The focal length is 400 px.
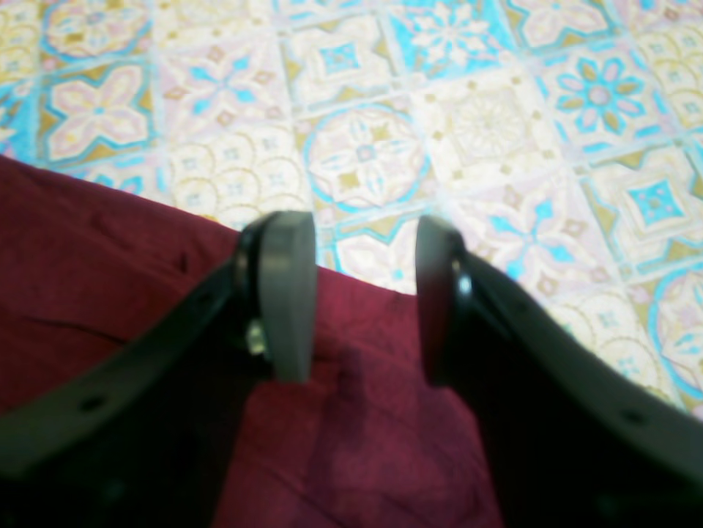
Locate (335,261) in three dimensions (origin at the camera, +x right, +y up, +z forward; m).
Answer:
(-0.010, 0.002, 0.255)

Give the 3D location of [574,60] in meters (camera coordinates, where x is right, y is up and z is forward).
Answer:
(0.171, 0.156, 0.303)

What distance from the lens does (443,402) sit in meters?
0.22

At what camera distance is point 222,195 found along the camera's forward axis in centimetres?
27.1

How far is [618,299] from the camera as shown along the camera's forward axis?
244 millimetres

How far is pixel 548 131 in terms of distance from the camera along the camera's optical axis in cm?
28.3

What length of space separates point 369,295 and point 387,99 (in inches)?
5.87

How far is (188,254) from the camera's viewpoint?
9.94 inches

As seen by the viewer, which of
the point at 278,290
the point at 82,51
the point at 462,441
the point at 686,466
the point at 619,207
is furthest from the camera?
the point at 82,51

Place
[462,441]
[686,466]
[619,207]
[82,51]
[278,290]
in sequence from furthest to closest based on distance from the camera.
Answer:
[82,51] > [619,207] > [462,441] > [278,290] > [686,466]

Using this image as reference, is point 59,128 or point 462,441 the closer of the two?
point 462,441

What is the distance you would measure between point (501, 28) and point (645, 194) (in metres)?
0.17

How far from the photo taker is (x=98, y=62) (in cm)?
30.6

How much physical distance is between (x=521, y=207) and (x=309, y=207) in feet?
0.46

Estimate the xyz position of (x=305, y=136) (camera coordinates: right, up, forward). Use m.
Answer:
(-0.032, 0.090, 0.284)

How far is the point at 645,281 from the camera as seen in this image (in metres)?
0.25

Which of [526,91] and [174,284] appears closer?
[174,284]

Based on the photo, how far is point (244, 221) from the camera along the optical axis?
0.865 ft

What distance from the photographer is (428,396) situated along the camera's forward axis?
225mm

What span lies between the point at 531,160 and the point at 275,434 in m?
0.24

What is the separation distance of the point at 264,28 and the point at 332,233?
7.18 inches

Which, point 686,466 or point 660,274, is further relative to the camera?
point 660,274

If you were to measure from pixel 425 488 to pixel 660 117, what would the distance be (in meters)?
0.30
